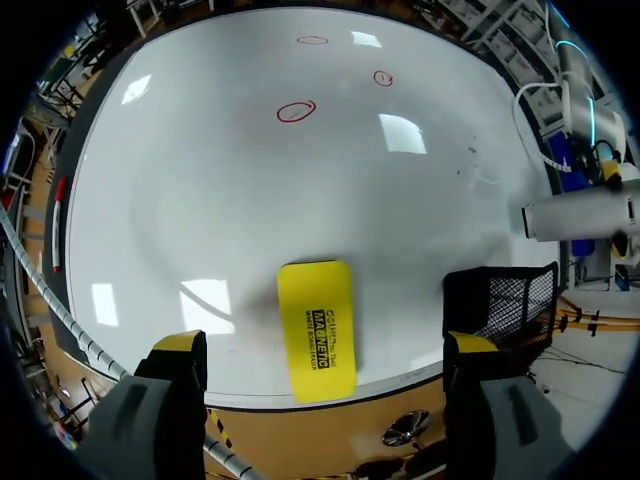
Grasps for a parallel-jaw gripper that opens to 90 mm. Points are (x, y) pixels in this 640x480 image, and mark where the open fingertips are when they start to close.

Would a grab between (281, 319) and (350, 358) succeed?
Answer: No

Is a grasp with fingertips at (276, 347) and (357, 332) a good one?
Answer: Yes

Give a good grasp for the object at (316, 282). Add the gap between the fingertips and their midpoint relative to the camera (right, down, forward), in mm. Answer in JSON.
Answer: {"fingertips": [[271, 335], [360, 326]], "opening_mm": 71, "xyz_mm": [-6, 68, 154]}

